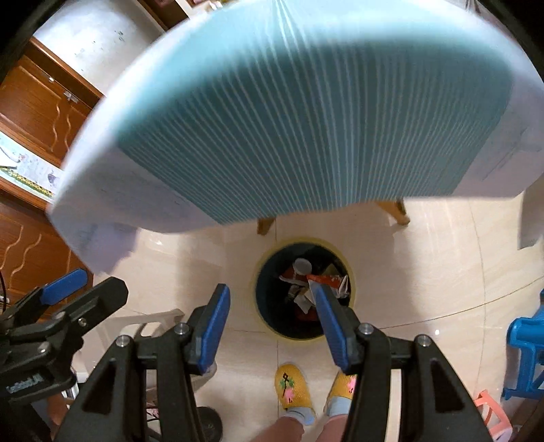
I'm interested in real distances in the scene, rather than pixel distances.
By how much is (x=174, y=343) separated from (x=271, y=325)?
0.421 meters

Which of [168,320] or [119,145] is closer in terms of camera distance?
[119,145]

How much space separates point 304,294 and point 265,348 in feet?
0.991

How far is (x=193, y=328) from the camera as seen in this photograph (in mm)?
80

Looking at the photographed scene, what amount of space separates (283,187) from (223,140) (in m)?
0.049

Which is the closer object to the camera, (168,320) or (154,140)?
(154,140)

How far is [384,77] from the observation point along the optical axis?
2.06 inches

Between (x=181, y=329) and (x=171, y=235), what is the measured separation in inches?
39.03

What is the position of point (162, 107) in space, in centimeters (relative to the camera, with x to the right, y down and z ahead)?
(-5.0, -5.7, 7.1)

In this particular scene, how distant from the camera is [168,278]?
0.884m

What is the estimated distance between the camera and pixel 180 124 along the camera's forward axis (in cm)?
7.8

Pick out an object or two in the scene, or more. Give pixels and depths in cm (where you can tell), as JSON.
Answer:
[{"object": "blue stool", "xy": [525, 346]}, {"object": "red-and-white packet", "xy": [328, 280]}, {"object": "white cup", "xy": [303, 266], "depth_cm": 53.3}]

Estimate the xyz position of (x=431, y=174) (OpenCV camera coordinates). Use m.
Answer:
(0.101, -0.038, 0.099)

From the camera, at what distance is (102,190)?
0.114m

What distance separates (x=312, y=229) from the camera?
28.15 inches

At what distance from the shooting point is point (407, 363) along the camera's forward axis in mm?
62

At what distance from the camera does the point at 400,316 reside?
0.532 metres

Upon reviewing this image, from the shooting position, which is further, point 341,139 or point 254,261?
point 254,261
